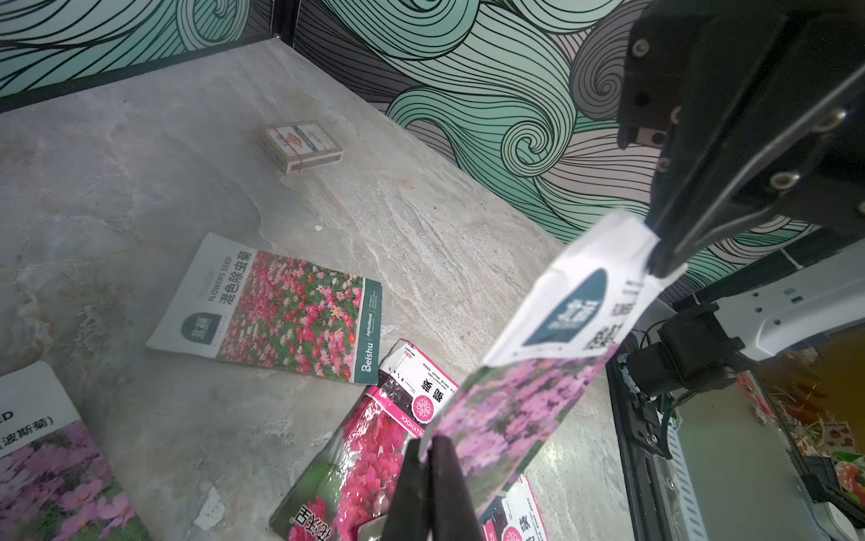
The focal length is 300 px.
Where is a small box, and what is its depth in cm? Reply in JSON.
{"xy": [298, 145], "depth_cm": 37.6}
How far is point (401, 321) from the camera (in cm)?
33.1
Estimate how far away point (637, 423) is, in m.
0.413
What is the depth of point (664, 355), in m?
0.421
